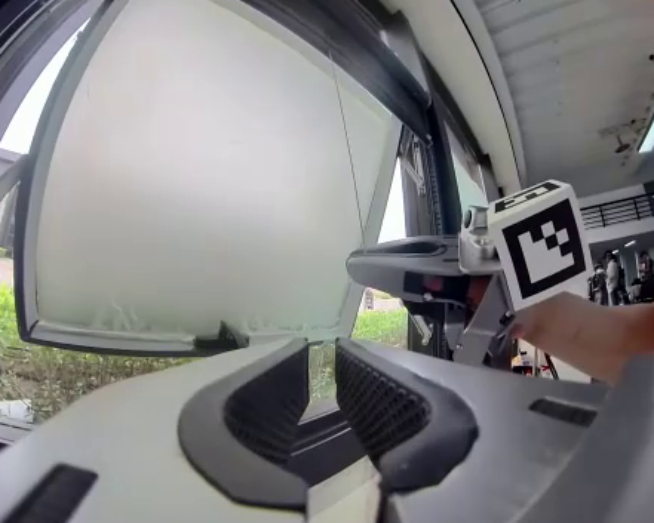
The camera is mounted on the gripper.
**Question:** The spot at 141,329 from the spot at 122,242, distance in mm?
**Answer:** About 177 mm apart.

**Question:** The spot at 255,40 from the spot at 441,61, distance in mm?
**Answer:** About 1298 mm apart.

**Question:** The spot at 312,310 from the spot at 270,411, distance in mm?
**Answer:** About 565 mm apart.

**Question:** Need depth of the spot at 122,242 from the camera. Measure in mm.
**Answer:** About 312 mm.

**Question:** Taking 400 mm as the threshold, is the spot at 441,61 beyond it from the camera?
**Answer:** Yep

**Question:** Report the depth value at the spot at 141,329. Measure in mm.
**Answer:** About 363 mm.

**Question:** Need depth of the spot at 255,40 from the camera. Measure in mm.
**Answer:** Roughly 337 mm from the viewpoint.

